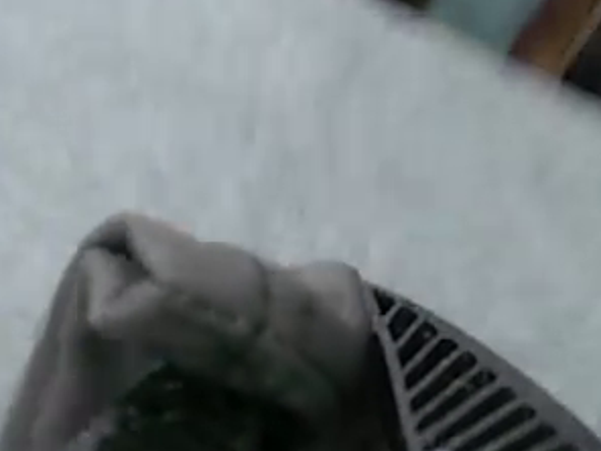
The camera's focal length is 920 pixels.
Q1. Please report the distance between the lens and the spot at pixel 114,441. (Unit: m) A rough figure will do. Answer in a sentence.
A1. The estimated depth of the spot at pixel 114,441 from the camera is 0.10 m.

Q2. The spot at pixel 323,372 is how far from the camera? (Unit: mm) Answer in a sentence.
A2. In this image, the depth of the spot at pixel 323,372 is roughly 116 mm.

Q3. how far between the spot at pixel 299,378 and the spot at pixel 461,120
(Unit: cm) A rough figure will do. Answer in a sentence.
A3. The vector from the spot at pixel 299,378 to the spot at pixel 461,120 has a length of 33 cm.

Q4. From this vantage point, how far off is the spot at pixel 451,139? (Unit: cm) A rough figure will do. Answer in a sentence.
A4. The camera sees the spot at pixel 451,139 at a depth of 42 cm.

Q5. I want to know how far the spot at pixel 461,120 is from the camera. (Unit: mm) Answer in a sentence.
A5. From the lens, the spot at pixel 461,120 is about 429 mm away.

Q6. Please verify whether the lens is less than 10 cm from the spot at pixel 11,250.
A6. No

